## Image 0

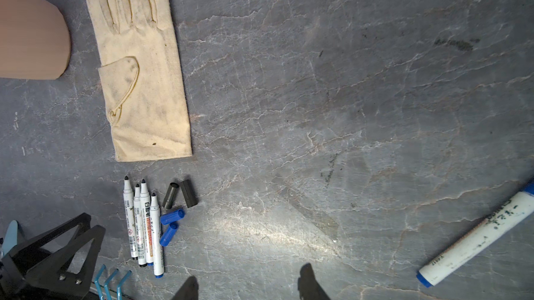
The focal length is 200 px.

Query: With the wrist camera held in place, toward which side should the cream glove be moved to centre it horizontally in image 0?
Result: right
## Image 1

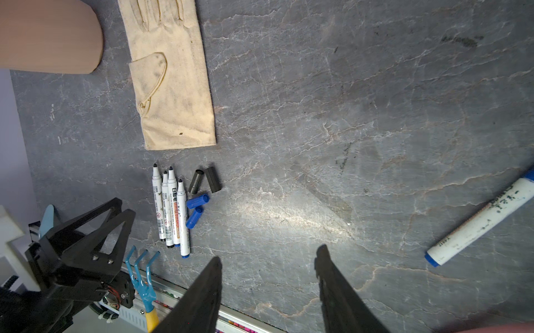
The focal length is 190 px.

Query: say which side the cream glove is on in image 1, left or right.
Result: left
